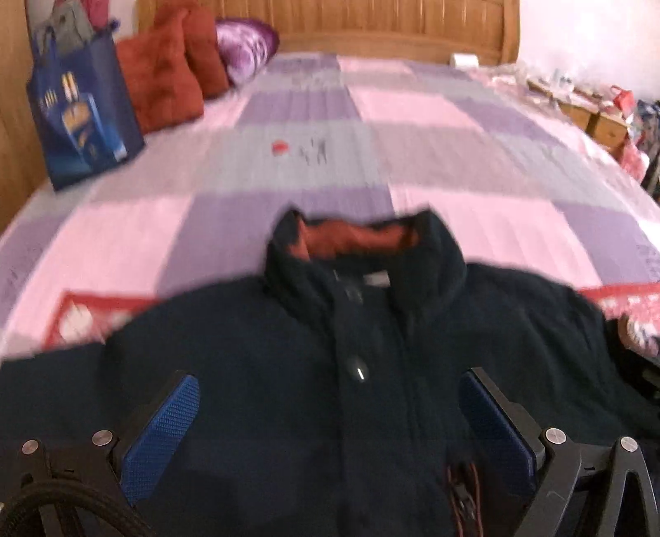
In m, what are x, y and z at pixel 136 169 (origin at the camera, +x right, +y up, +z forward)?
(-0.346, 0.184, 0.371)

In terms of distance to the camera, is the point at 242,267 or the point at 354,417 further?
the point at 242,267

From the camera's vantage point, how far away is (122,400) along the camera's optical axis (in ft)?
0.498

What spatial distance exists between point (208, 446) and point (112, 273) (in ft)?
0.795

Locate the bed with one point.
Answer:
(371, 165)

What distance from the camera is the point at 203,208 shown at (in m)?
0.310

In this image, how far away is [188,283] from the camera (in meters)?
0.249

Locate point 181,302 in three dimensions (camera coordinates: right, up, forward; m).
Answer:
(-0.131, -0.030, 0.215)

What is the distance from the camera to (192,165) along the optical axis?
0.368m

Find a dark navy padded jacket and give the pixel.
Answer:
[330, 372]

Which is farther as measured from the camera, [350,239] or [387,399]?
[350,239]

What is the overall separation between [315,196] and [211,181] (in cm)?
15.7

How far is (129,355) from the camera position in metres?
0.171

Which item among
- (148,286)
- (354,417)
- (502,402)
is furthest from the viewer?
(148,286)

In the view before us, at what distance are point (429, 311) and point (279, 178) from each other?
25.5cm

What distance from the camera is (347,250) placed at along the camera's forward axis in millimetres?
258

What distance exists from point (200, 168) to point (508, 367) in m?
0.470

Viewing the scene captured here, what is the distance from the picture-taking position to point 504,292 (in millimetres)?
224

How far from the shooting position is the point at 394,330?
8.21 inches
